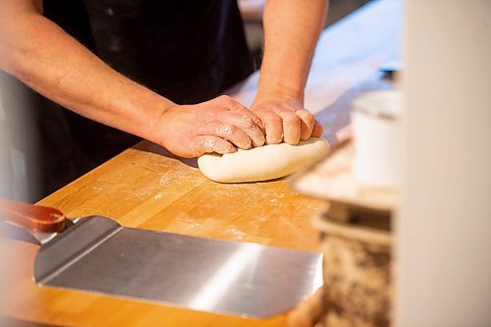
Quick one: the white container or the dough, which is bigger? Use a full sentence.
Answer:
Of the two objects, the white container and the dough, the larger is the dough.
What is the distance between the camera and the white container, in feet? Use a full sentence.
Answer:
In this image, the depth of the white container is roughly 4.1 feet.
